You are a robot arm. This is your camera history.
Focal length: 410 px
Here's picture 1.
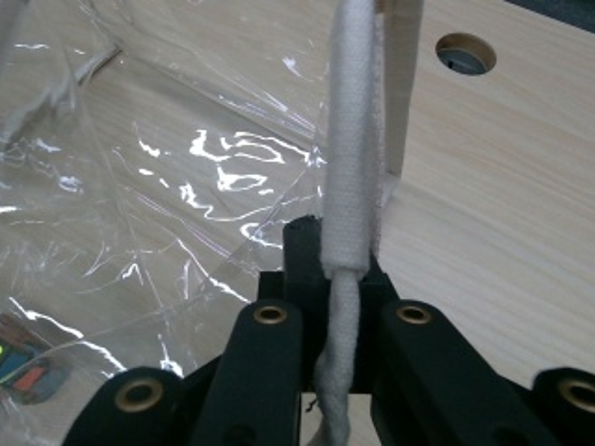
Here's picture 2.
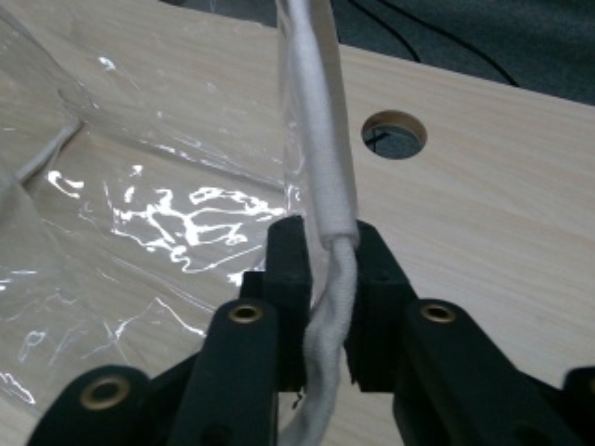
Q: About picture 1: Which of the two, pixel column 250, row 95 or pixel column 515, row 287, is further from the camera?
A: Pixel column 250, row 95.
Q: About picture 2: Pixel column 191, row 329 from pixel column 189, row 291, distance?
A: 2.6 cm.
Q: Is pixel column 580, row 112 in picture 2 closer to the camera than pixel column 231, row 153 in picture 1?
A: No.
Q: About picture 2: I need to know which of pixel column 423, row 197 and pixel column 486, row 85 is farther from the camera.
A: Pixel column 486, row 85.
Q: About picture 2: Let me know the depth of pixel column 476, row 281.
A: 25.8 cm.
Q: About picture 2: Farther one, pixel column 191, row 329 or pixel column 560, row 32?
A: Pixel column 560, row 32.
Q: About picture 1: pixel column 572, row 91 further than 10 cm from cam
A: Yes.
